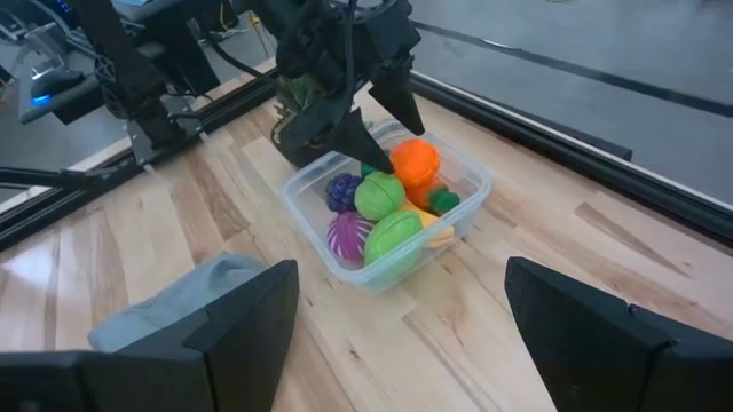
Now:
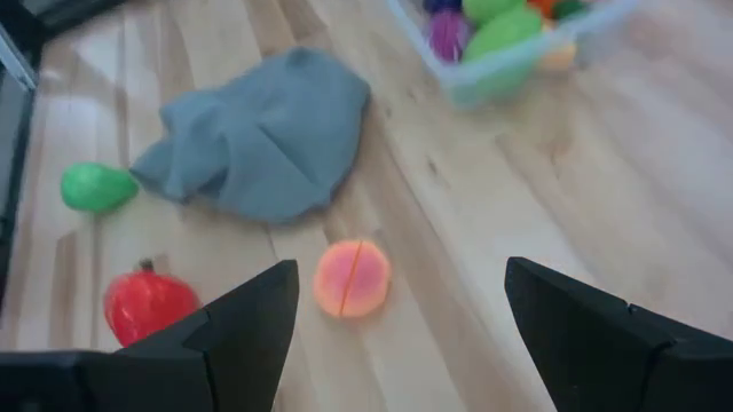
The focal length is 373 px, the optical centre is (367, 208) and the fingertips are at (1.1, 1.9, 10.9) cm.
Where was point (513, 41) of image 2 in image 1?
[403, 241]
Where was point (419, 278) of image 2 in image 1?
out of view
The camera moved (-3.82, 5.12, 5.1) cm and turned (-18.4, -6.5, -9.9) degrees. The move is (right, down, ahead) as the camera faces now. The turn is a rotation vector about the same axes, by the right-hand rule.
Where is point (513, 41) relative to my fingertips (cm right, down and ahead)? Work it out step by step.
Same point in image 1: (403, 241)
Lens distortion: small
With the camera's turn undone = (403, 241) rotated by (18.4, 6.5, 9.9) degrees = (452, 129)
Disparity in y = 129 − 41 = 88 px
Pixels from centre = 129 − 208 = -79 px
Depth = (focal length × move down − pixels from centre × move ahead) / disparity = (373 × 5.12 − (-79) × 5.1) / 88 = (1909.76 − (-402.9)) / 88 = 2312.66 / 88 = 26.3 cm
Right of the camera = (x − centre x) × depth / focal length = (513 − 367) × 26.3 / 373 = 10.3 cm
Down from the camera = (y − centre y) × depth / focal length = (41 − 208) × 26.3 / 373 = -11.8 cm
Offset = (right, down, depth) − fingertips = (10.3, -11.8, 26.3) − (1.1, 1.9, 10.9) = (9.2, -13.7, 15.4) cm
Between the fingers? no
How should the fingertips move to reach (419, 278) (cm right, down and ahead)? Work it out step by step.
Same point in image 1: out of view, so can't triangulate
Depth by eye ≈ 26.4 cm
Right of the camera = (x − centre x) × depth / focal length = (419 − 367) × 26.4 / 373 = 3.7 cm
Down from the camera = (y − centre y) × depth / focal length = (278 − 208) × 26.4 / 373 = 5.0 cm
Offset = (right, down, depth) − fingertips = (3.7, 5.0, 26.4) − (1.1, 1.9, 10.9) = (2.6, 3.1, 15.5) cm
Between the fingers? no
